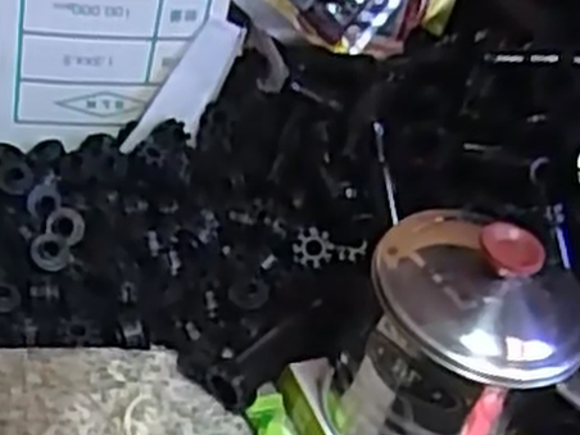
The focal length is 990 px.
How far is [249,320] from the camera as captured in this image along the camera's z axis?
0.450 m

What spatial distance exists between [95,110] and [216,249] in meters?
0.104

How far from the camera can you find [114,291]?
459 mm

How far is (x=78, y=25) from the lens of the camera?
1.582 feet

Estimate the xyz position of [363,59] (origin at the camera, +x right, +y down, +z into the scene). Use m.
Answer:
(0.038, -0.084, 0.561)

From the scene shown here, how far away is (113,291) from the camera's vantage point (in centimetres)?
45.9

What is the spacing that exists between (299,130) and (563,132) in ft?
0.423

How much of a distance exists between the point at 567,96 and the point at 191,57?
181 mm

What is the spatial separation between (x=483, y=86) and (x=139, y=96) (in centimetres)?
17.2

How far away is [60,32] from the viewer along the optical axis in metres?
0.481

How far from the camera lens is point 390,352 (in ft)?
1.205

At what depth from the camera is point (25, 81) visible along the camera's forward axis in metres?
0.494

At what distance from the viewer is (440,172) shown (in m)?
0.467

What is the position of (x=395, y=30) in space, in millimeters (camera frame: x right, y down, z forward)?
(57, -103, 582)

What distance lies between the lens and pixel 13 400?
1.320 ft

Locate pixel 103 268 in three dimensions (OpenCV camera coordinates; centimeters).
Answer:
(-8.8, 2.4, 46.2)
